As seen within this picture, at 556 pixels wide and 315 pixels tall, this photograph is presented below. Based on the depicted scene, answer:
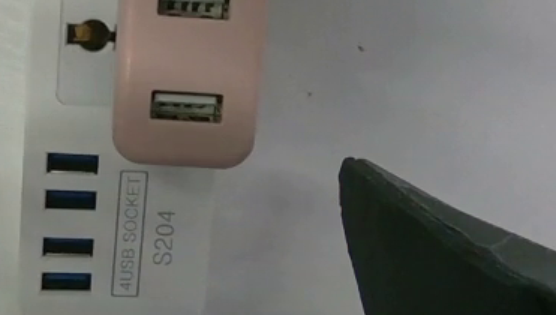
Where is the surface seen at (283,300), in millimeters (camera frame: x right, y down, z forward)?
(1, 45, 213)

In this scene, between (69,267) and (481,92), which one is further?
(481,92)

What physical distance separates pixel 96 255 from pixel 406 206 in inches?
2.96

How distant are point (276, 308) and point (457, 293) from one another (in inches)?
4.73

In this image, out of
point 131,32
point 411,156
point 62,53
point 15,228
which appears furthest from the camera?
point 411,156

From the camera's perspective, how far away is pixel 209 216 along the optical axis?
0.519 feet

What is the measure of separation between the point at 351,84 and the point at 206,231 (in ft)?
0.230

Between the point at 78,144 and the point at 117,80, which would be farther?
the point at 78,144

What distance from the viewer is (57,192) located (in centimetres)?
14.7

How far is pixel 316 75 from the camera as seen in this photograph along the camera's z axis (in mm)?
197

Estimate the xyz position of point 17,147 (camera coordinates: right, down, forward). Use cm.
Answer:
(-7.5, -0.2, 17.8)

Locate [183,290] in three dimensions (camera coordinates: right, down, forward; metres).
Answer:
(-0.024, 0.033, 0.162)

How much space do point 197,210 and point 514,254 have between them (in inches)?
3.07

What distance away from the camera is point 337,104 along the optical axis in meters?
0.201

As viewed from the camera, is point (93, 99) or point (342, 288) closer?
point (93, 99)

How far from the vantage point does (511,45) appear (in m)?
0.212

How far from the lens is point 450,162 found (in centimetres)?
21.7

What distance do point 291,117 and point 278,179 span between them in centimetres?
1.9

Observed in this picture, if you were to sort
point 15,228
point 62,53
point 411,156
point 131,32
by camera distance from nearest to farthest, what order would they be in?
point 131,32 → point 62,53 → point 15,228 → point 411,156

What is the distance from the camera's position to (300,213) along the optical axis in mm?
207

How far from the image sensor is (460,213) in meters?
0.115

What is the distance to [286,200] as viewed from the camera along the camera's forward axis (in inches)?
8.07

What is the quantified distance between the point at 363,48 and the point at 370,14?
10 mm
